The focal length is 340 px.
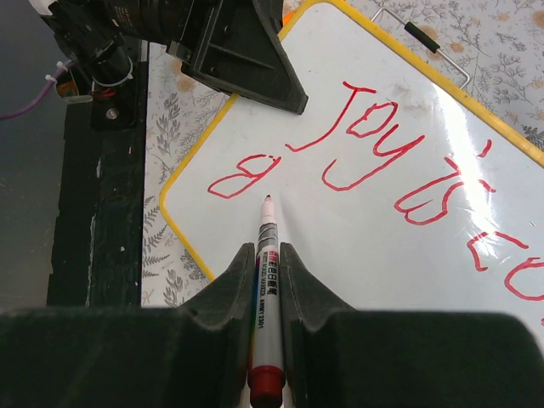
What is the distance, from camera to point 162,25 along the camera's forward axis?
26.2cm

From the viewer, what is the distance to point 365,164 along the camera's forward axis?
0.222m

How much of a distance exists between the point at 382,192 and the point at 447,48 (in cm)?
45.8

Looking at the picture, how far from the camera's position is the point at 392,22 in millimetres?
559

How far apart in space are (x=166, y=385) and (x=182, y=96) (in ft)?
1.777

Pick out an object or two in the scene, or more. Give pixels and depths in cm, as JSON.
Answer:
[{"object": "marker", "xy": [265, 232], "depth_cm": 16.1}]

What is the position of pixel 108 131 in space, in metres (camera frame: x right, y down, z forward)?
(-0.251, -0.117, 0.507)

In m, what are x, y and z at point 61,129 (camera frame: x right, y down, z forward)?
(-0.326, -0.121, 0.511)

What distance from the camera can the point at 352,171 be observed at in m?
0.226

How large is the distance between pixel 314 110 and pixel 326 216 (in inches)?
2.94

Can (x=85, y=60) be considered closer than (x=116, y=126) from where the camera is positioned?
Yes

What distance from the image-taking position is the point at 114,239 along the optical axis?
0.452m

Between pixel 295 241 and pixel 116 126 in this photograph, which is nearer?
pixel 295 241

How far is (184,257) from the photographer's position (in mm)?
440

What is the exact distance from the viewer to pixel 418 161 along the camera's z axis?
0.210 m

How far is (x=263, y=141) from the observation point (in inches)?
9.74

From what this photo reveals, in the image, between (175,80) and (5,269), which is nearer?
(5,269)

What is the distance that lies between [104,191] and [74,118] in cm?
14.1
